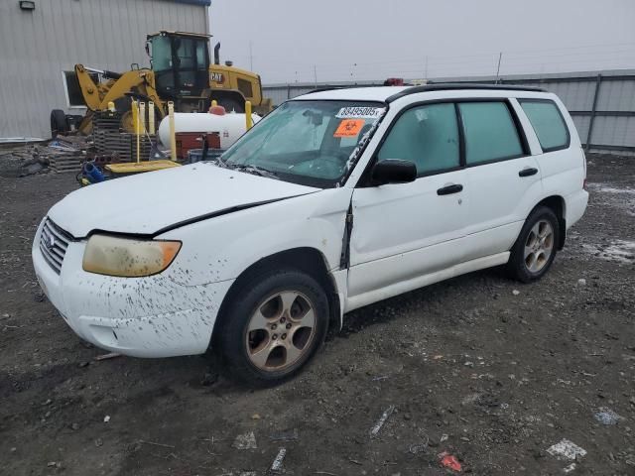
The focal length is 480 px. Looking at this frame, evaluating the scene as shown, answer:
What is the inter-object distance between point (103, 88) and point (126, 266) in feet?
45.9

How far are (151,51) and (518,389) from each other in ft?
47.1

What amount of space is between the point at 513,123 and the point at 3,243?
570 centimetres

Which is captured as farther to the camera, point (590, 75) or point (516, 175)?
point (590, 75)

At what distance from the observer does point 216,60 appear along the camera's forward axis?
16344 millimetres

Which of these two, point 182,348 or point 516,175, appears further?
point 516,175

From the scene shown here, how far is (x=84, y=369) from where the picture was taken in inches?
122

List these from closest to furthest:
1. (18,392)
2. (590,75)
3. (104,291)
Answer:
(104,291)
(18,392)
(590,75)

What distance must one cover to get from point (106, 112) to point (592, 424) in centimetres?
1264

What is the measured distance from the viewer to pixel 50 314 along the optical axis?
383 centimetres

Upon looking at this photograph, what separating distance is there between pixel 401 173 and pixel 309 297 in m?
0.94

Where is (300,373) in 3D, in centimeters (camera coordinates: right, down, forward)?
(-11, 85, 304)

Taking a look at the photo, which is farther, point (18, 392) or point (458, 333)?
point (458, 333)

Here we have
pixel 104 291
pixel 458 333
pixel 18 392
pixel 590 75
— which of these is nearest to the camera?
pixel 104 291

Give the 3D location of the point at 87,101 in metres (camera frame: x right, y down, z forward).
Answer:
(-6.75, -4.01, 14.20)

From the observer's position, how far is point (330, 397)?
2848 mm

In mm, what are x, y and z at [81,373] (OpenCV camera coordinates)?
(-1497, 860, 3068)

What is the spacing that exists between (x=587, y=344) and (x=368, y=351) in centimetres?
159

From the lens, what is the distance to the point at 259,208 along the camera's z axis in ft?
8.66

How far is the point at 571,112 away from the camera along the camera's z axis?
46.5 ft

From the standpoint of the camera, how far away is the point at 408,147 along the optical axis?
3340 millimetres

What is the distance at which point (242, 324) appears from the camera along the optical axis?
8.67ft

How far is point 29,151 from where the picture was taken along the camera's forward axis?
12.9 meters
